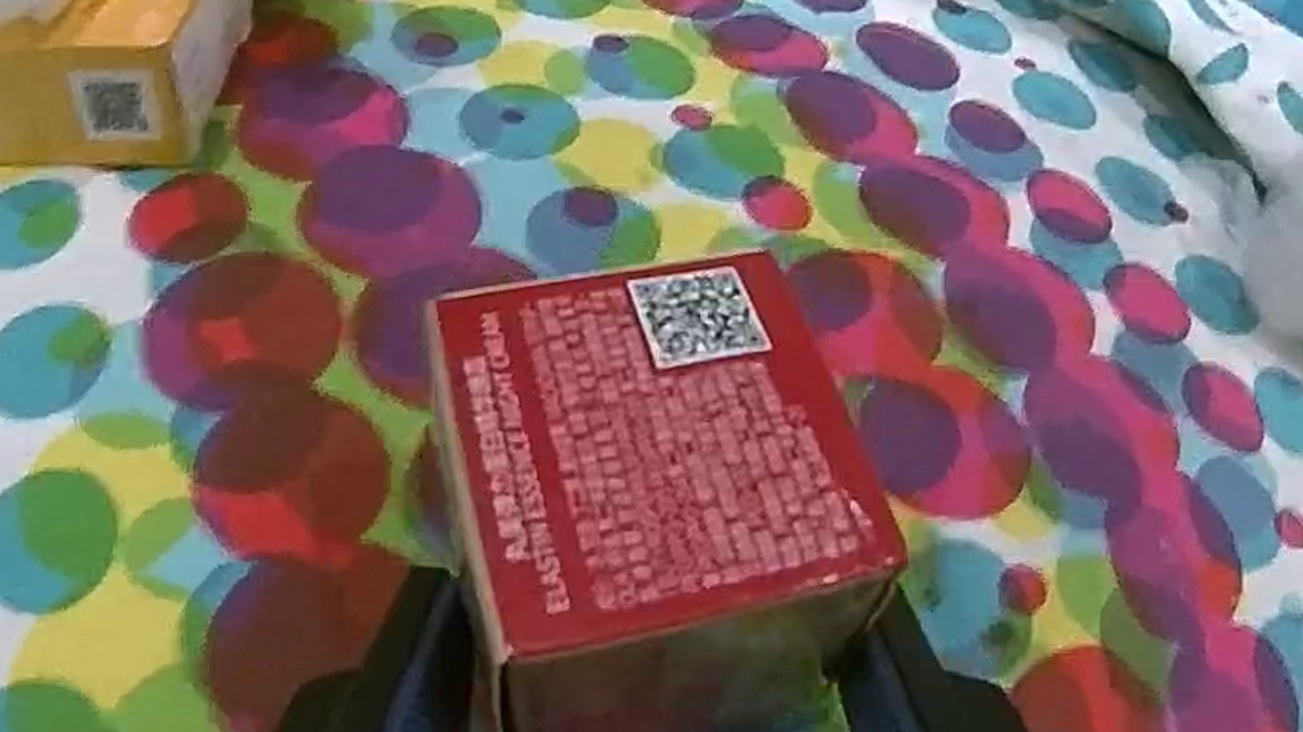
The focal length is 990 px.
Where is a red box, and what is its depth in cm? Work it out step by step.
Position in the image: (665, 486)
Edges: (459, 547), (873, 465)
Apparent size = √((873 - 459)² + (547 - 465)²) = 422 px
True size ≈ 4.2 cm
Distance from the camera = focal length × true size / apparent size = 990 × 4.2 / 422 = 9.9 cm
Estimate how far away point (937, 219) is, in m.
0.20
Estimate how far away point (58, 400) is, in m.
0.14
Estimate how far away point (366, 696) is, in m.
0.09
